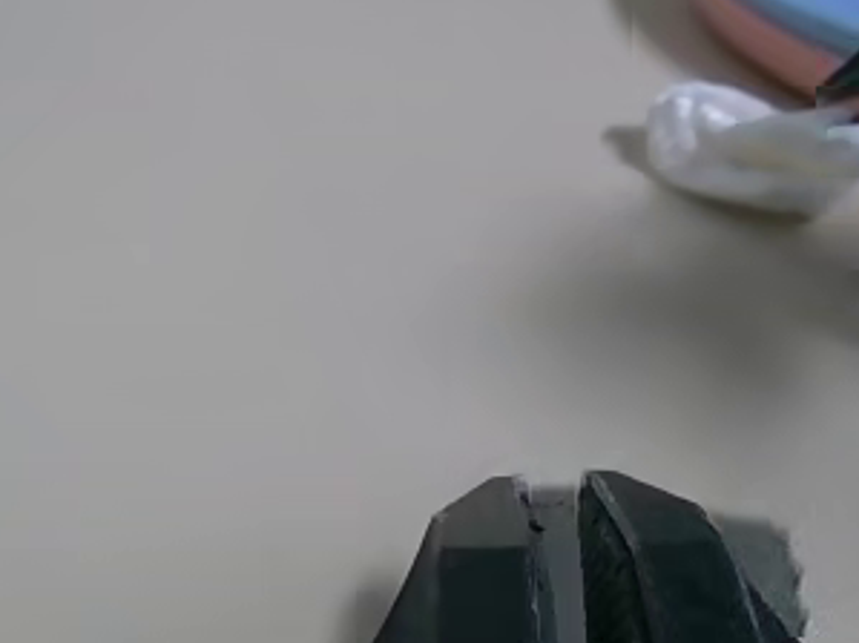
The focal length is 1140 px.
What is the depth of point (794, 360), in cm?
27.9
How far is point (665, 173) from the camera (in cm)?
33.6
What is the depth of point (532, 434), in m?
0.24
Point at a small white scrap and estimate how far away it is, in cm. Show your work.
Position in the image: (719, 142)
Edge pixels: (754, 207), (773, 111)
Apparent span = sqrt((773 - 754)^2 + (207 - 111)^2) = 98 px
True span: about 2.8 cm
Depth = focal length * true span / apparent span = 1140 * 2.8 / 98 = 32.6 cm
